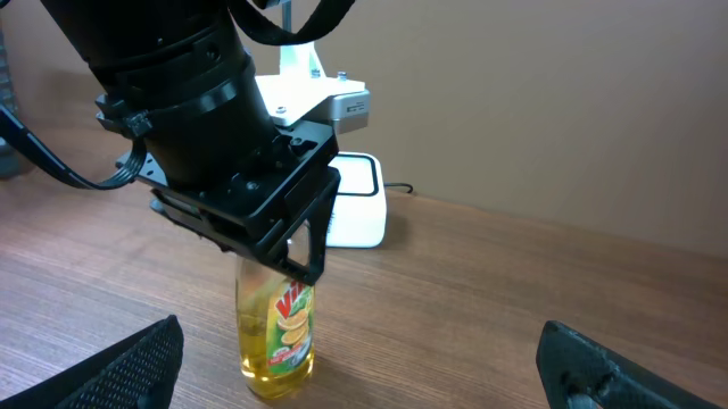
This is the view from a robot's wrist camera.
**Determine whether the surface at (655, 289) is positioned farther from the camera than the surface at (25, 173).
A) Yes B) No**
B)

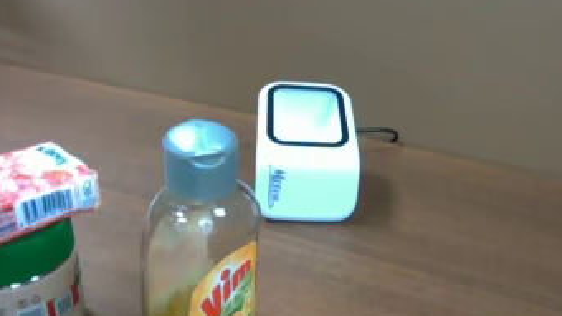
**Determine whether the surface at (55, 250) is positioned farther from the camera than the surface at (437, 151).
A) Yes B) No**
B)

